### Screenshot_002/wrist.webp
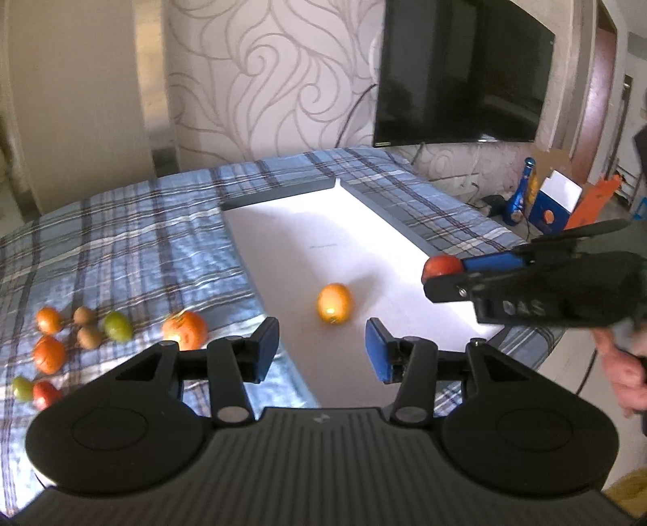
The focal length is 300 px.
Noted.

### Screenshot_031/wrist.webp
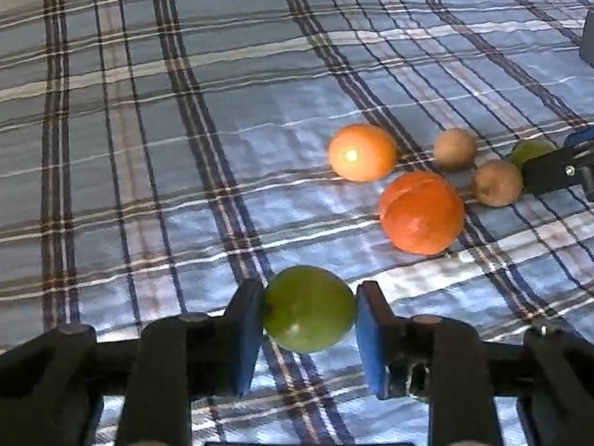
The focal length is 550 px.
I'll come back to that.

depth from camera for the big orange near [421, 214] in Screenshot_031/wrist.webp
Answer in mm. 234 millimeters
